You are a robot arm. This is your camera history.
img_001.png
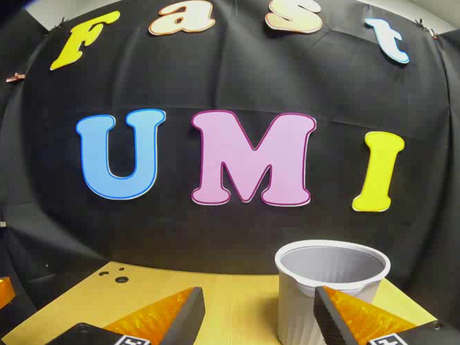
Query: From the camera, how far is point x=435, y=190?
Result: 0.618 meters
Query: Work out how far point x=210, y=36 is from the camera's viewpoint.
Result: 0.611 meters
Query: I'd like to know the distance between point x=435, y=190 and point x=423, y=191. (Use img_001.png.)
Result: 0.082 meters
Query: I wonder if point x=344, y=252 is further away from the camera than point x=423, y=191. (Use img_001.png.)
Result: No
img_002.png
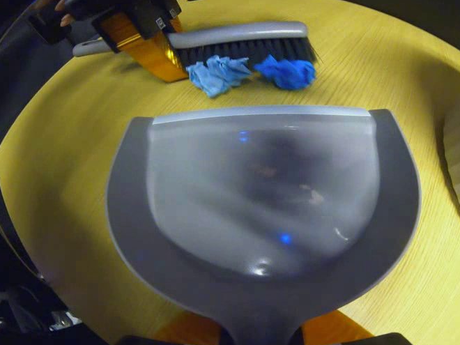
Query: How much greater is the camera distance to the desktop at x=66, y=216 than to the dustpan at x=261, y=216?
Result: 0.050 meters
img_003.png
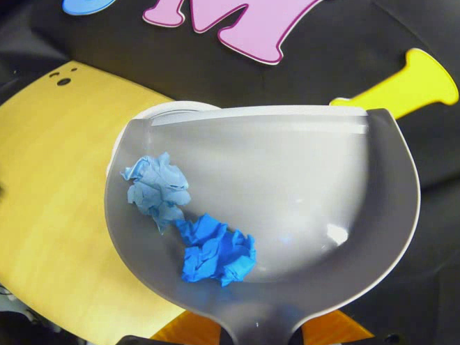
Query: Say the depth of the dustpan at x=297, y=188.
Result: 0.152 meters
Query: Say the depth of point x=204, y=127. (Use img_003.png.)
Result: 0.168 meters
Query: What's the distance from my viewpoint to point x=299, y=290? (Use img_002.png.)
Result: 0.110 meters
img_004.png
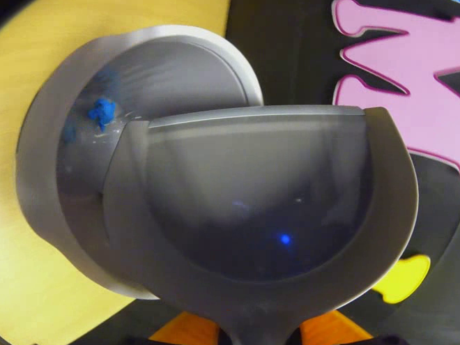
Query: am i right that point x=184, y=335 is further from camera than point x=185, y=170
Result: No
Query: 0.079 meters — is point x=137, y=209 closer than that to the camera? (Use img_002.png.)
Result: No
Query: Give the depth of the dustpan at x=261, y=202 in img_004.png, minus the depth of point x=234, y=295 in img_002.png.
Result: 0.043 meters
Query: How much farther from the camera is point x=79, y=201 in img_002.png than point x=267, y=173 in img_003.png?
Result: 0.040 meters
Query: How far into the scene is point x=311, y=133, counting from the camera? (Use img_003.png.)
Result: 0.154 meters
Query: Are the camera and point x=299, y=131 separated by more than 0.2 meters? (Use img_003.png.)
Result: No
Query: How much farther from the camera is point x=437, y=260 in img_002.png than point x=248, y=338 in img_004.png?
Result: 0.028 meters
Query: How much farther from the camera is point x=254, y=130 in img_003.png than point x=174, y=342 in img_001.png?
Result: 0.091 meters
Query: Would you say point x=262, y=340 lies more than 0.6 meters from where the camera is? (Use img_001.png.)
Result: No
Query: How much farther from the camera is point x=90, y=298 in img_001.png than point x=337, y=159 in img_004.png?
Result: 0.351 meters
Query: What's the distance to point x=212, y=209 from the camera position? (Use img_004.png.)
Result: 0.159 meters
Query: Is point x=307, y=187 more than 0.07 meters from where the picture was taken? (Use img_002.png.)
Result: Yes
